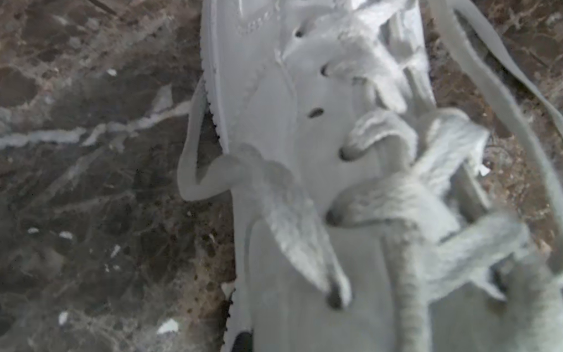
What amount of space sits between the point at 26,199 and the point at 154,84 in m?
0.067

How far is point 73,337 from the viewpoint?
0.495 ft

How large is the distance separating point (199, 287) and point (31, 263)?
0.066 m

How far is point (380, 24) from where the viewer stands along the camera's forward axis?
0.101 m

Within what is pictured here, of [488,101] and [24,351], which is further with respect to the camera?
[488,101]

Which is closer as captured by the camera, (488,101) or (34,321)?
(34,321)

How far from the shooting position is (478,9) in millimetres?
218

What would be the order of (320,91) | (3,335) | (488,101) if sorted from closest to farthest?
(320,91), (3,335), (488,101)

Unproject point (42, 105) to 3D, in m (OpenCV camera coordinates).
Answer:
(-0.100, -0.028, 0.150)

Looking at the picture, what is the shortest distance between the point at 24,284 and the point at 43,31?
0.097 m

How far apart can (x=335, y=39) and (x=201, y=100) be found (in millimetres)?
93

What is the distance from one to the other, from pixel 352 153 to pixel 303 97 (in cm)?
2.0

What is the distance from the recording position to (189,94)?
6.60 inches

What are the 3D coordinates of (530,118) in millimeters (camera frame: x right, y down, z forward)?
(147, -33, 223)

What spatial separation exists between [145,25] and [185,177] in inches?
2.67

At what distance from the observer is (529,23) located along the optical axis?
22.8 cm

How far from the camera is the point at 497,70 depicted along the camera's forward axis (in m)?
0.218

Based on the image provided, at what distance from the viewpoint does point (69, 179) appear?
152mm

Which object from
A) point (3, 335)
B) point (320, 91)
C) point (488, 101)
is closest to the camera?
point (320, 91)

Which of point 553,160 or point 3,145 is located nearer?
point 3,145

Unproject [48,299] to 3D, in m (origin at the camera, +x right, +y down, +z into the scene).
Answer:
(-0.091, 0.045, 0.149)

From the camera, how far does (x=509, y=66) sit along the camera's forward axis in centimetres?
22.1

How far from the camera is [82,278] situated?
152 mm
